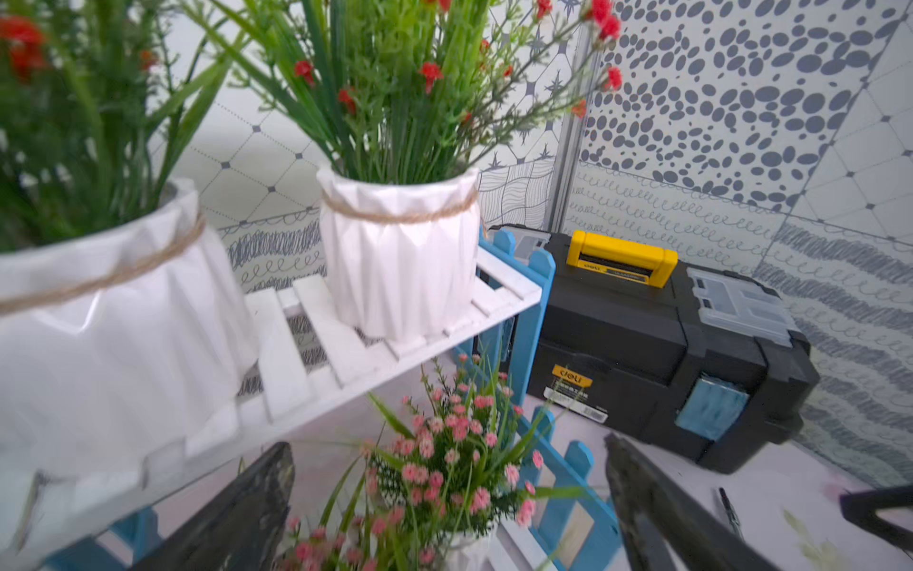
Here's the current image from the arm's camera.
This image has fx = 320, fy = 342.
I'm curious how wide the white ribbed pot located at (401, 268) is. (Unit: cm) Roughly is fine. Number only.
8
